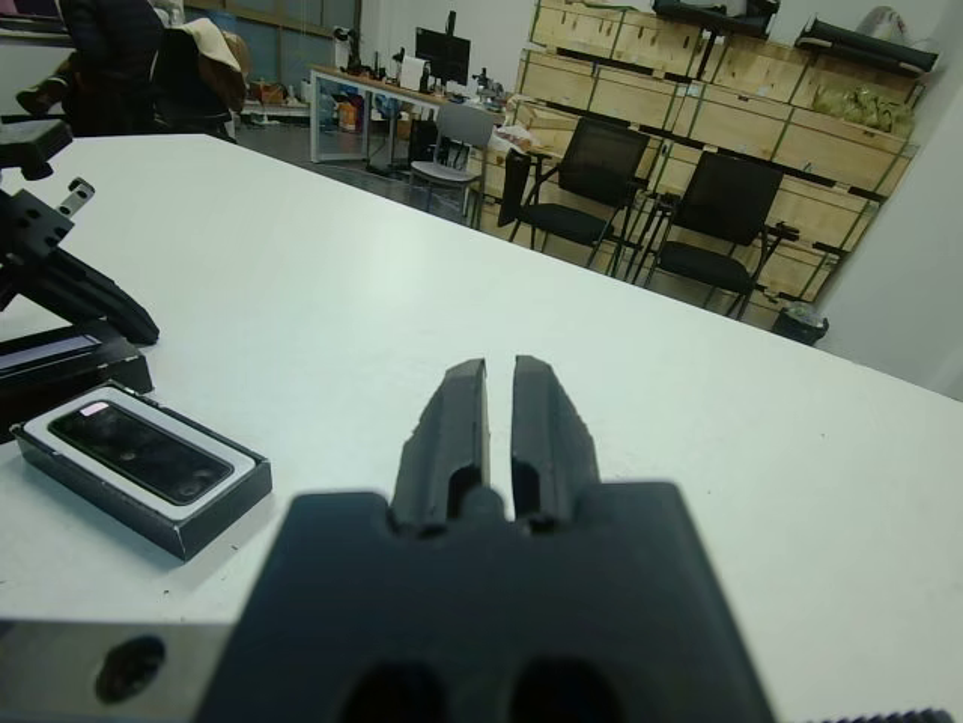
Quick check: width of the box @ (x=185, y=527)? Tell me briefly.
The box @ (x=185, y=527) measures 0.053 metres across.
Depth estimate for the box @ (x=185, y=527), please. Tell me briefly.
The z-distance from the camera to the box @ (x=185, y=527) is 0.177 metres.
